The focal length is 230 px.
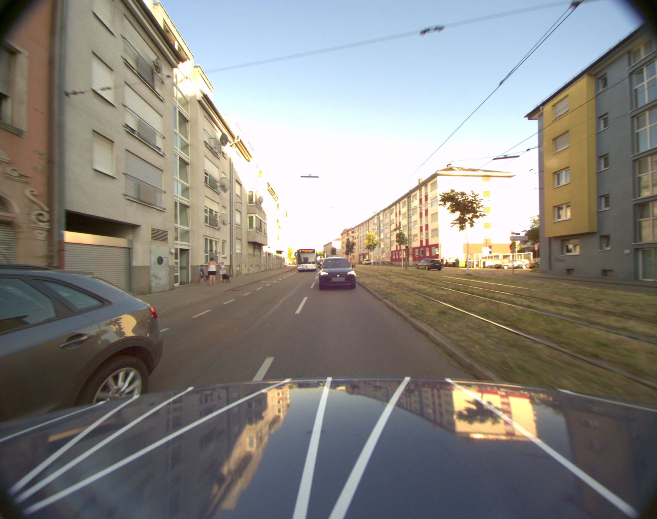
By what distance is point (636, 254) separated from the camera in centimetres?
1441

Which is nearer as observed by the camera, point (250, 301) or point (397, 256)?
point (250, 301)

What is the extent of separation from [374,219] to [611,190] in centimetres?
6060

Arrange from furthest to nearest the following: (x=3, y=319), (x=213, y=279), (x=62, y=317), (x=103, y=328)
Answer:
1. (x=213, y=279)
2. (x=103, y=328)
3. (x=62, y=317)
4. (x=3, y=319)

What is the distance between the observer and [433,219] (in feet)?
136

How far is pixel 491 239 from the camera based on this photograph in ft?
130

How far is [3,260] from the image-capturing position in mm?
5918

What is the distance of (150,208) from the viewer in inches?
417

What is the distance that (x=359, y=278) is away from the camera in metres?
17.4

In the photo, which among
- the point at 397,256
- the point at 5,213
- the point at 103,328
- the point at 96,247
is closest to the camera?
the point at 103,328

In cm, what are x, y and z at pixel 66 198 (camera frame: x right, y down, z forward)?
(-805, -193, 706)

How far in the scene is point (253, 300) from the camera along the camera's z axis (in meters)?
9.85

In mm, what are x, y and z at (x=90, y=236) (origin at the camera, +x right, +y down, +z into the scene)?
(-10214, -1084, 9837)

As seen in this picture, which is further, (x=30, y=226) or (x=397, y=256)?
(x=397, y=256)

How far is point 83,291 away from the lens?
2.22 meters

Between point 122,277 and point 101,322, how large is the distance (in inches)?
385

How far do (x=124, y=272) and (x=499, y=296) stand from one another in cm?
1479

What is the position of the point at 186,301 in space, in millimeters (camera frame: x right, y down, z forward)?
(-5921, 1608, 9523)

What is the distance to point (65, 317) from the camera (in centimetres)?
191

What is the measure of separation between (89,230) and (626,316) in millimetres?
18118

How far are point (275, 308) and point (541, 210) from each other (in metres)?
25.4

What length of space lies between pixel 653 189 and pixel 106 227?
29.1 metres

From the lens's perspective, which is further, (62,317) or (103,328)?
(103,328)
